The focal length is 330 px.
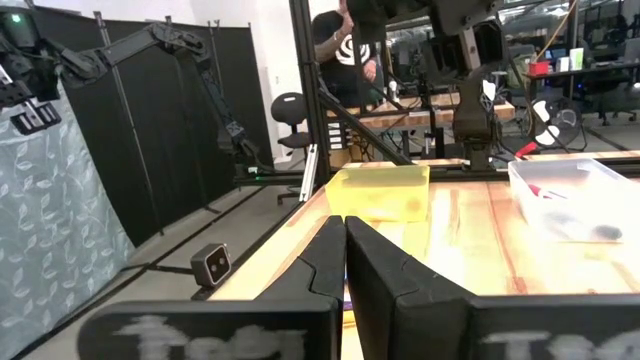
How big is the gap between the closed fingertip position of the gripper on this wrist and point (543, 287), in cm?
36.7

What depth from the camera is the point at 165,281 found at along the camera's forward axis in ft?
6.39

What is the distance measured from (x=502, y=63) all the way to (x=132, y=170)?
2.51m

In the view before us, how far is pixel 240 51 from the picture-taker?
332.6cm

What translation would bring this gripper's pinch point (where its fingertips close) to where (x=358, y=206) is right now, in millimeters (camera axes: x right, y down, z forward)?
(60, 28, 478)

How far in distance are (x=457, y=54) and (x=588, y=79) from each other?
4302 mm

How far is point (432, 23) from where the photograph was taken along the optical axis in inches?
9.78

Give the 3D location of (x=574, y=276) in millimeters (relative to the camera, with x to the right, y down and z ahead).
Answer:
(297, 111, 374)

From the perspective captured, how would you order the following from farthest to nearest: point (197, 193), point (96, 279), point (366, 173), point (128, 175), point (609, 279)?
point (197, 193)
point (128, 175)
point (96, 279)
point (366, 173)
point (609, 279)

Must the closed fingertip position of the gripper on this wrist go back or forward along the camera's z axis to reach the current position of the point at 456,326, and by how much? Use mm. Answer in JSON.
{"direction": "back", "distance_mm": 69}

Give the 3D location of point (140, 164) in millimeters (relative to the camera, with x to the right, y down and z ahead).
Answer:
(-1301, -118, 2354)

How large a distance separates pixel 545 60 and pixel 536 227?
377.2 cm

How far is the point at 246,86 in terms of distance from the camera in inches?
134.45

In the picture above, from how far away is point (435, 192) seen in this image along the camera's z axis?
67.0cm

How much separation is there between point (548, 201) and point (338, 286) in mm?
496

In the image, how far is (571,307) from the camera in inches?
1.39

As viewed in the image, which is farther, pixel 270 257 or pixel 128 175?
pixel 128 175

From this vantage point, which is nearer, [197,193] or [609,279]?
[609,279]

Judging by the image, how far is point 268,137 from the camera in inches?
147.12

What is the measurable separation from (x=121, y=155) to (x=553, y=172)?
2423 mm

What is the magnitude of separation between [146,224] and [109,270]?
457 millimetres

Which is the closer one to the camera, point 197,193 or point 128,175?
point 128,175

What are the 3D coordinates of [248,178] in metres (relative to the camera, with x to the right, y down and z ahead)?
(-0.201, -0.006, 0.925)

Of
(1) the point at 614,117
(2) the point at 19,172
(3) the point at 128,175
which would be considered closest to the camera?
(2) the point at 19,172

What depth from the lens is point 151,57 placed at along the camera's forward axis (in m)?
2.45

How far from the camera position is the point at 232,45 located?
10.578 ft

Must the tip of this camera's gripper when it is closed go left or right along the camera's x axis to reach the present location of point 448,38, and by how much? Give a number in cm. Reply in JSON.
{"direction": "right", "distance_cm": 9.0}
